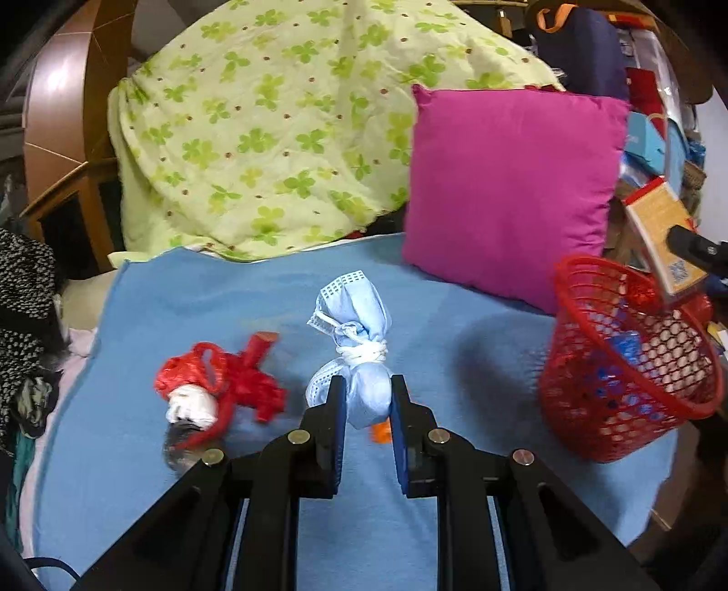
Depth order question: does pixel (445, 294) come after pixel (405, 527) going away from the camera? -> Yes.
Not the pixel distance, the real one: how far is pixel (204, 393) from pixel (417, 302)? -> 324 mm.
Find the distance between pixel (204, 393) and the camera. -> 253 mm.
